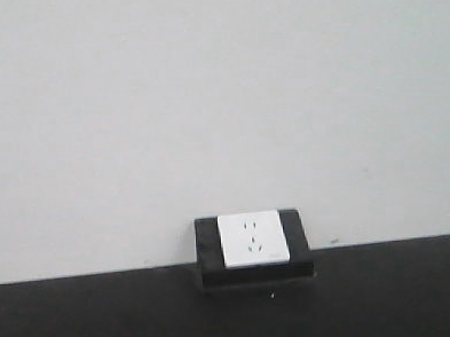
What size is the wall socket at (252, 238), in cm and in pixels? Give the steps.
Actual size ≈ 8.6 cm
Edges: (221, 242), (284, 235)
Size in the image = sqrt((284 - 221)^2 + (242 - 235)^2) = 63 px
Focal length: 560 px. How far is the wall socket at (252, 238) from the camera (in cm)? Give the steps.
Distance = focal length * actual size / size in the image = 560 * 8.6 / 63 = 76.4 cm
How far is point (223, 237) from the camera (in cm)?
76.5
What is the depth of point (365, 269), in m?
0.754
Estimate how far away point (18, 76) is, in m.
0.699
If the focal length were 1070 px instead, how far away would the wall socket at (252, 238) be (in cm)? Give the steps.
Distance = focal length * actual size / size in the image = 1070 * 8.6 / 63 = 146.1 cm
